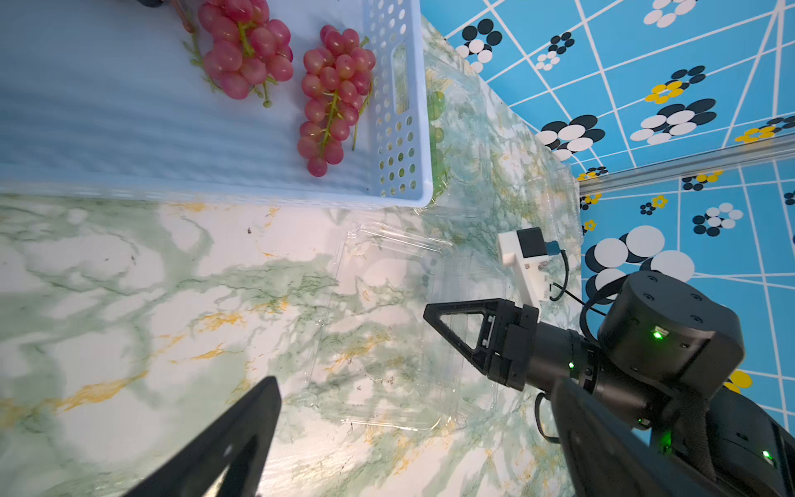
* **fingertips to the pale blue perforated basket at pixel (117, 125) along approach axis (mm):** 133
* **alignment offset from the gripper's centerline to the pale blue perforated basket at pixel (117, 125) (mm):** left by 196, then up by 65
